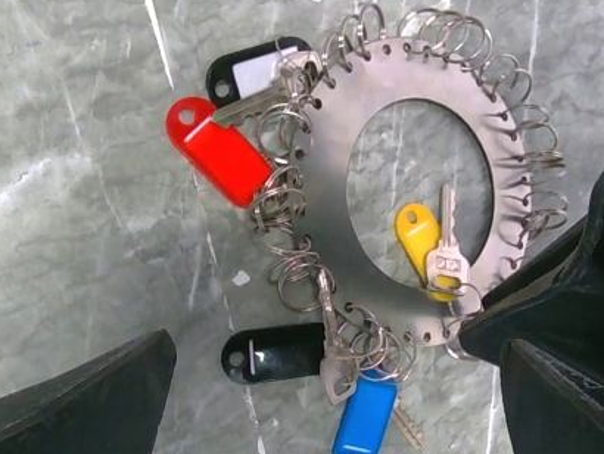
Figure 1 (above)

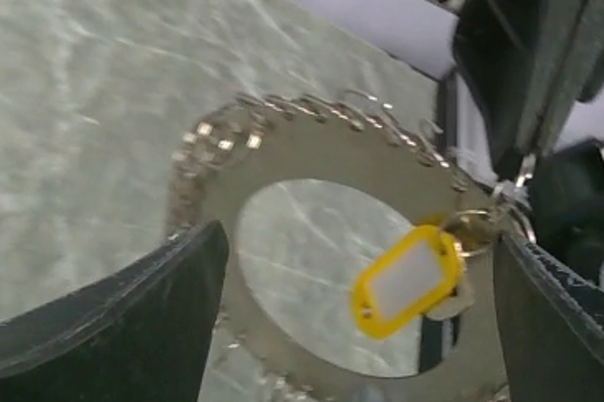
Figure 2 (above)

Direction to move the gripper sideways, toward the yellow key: right.
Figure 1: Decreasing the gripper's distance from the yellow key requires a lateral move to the right.
